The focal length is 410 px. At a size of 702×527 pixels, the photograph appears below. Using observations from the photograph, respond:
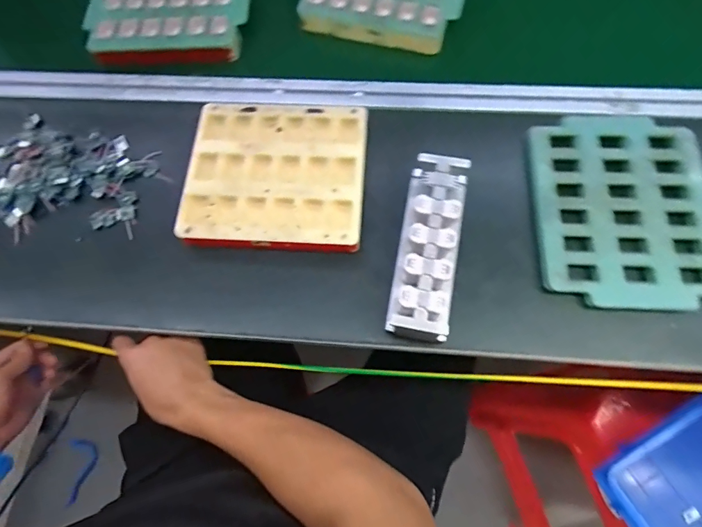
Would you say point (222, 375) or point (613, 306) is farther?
point (222, 375)

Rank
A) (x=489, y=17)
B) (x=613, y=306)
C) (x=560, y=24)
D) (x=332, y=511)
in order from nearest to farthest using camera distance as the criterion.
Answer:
1. (x=332, y=511)
2. (x=613, y=306)
3. (x=489, y=17)
4. (x=560, y=24)

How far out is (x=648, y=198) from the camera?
447mm

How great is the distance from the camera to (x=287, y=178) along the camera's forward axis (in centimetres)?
46.5

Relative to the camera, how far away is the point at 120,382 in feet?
3.86

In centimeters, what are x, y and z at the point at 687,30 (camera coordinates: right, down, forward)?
(68.2, -47.2, 83.5)

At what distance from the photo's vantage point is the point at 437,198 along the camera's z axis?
423mm

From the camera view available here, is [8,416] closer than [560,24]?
Yes

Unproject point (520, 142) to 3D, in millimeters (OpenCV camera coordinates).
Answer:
(205, -146, 497)

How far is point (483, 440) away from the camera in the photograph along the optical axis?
932 millimetres

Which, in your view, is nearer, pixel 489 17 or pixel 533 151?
pixel 533 151

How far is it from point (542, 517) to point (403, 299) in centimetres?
75.9

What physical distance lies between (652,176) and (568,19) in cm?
49.6

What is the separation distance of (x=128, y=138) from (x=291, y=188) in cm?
23.4

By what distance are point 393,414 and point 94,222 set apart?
16.36 inches

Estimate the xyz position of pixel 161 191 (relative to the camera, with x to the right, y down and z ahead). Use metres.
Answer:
(-0.228, -0.086, 0.495)

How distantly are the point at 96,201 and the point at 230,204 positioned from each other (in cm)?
17.4

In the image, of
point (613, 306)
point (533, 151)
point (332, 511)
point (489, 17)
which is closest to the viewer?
point (332, 511)

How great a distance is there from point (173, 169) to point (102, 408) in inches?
38.79

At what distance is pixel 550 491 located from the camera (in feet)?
3.18

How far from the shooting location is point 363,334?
422 millimetres

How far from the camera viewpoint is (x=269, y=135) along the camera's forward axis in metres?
0.49

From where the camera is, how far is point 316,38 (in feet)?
1.93
